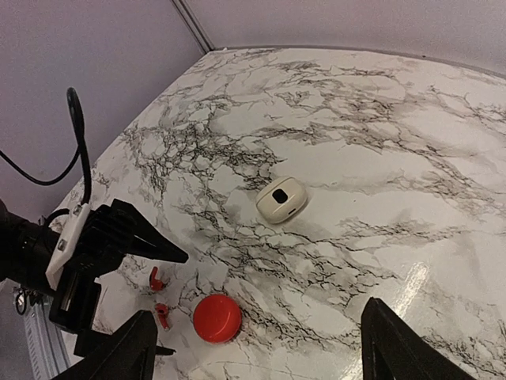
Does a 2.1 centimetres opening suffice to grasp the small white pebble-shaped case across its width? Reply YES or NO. NO
